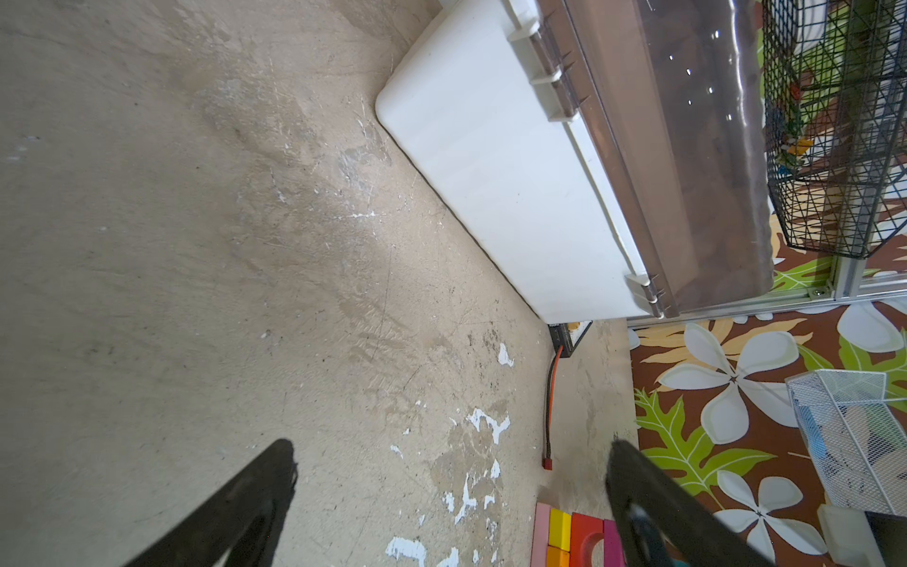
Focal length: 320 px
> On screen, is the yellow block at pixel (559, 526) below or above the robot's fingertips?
In the picture, the yellow block at pixel (559, 526) is below the robot's fingertips.
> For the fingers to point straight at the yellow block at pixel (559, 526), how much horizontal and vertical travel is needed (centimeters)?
In its own frame, the gripper should go toward the yellow block at pixel (559, 526) by 10 cm right and 24 cm down.
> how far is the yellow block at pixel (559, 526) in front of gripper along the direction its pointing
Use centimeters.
Only counting the approach direction, the yellow block at pixel (559, 526) is forward of the fingertip plane by 11 cm.
